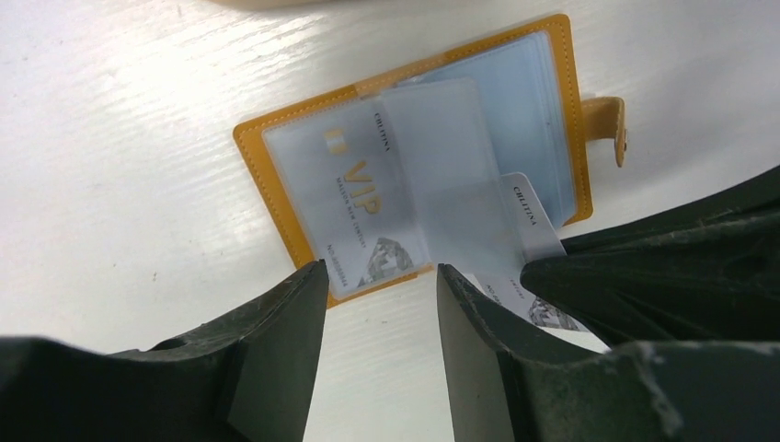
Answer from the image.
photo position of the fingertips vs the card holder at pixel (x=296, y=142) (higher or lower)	Lower
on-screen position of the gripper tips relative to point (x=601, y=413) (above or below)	Above
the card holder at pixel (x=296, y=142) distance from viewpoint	18.5 cm
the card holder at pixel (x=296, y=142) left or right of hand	Left
